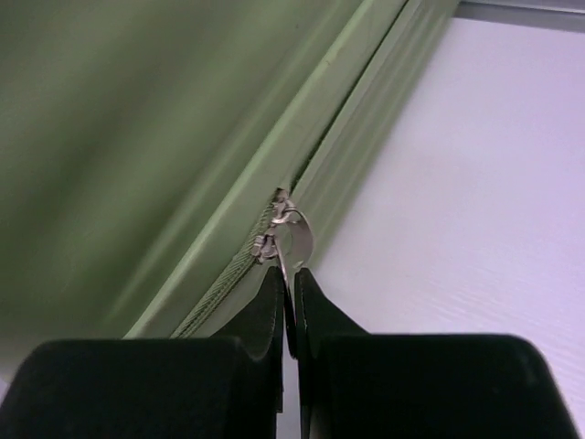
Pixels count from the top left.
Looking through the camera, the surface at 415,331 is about 22.5 centimeters away.
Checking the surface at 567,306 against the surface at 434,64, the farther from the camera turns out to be the surface at 434,64.
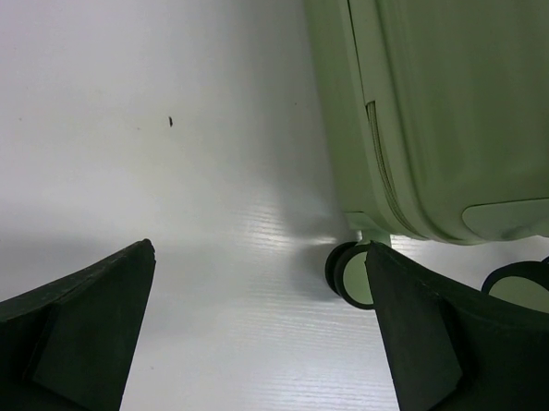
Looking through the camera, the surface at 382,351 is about 35.4 centimeters away.
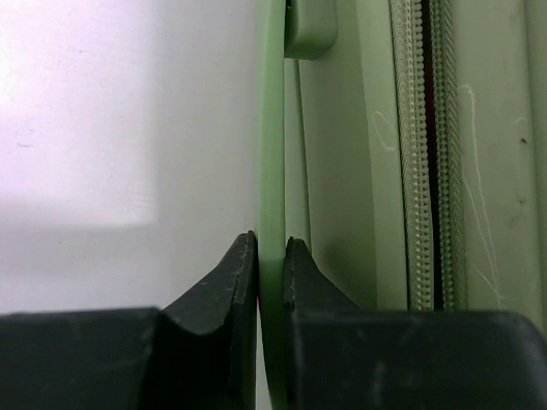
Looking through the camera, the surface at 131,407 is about 3.3 centimeters away.
